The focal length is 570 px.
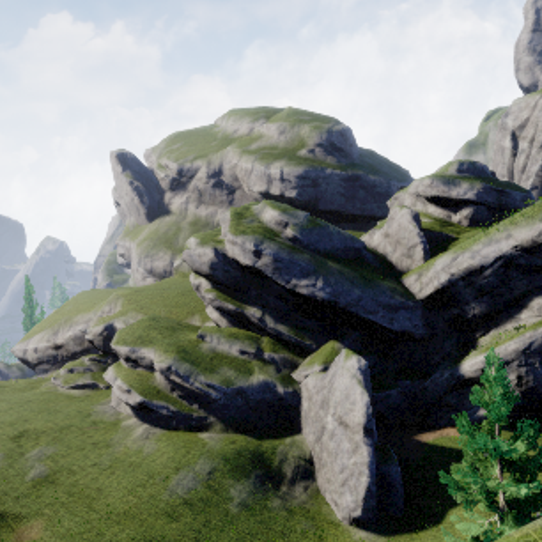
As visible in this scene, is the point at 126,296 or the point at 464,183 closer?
the point at 464,183

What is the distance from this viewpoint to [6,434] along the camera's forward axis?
38.1m

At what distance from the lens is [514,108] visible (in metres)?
77.1

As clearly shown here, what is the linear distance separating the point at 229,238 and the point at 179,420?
13705mm

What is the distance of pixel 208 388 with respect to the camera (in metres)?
39.6

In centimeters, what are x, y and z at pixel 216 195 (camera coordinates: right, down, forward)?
(-737, -981, 7277)

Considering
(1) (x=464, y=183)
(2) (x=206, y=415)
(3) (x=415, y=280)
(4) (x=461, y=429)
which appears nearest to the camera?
(4) (x=461, y=429)

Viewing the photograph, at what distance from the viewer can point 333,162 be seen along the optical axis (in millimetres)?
67886

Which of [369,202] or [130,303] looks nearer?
[130,303]

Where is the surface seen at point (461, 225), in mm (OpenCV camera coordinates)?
(14015, -3692, 47326)

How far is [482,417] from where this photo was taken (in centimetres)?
3868

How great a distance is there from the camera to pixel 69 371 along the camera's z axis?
1954 inches

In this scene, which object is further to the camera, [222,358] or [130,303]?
[130,303]

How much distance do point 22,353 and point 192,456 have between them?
32.1 meters

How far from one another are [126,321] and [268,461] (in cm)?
2002

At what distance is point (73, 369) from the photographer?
49652 millimetres

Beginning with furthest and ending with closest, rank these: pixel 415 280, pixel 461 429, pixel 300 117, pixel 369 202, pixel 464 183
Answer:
1. pixel 300 117
2. pixel 369 202
3. pixel 464 183
4. pixel 415 280
5. pixel 461 429

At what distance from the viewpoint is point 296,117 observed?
73890mm

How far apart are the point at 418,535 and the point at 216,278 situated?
21.7 m

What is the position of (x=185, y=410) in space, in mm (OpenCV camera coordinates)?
(-6196, 9494, 39514)

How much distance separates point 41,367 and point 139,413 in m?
22.6

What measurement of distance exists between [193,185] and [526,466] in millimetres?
58926

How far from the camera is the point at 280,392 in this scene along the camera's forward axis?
1590 inches
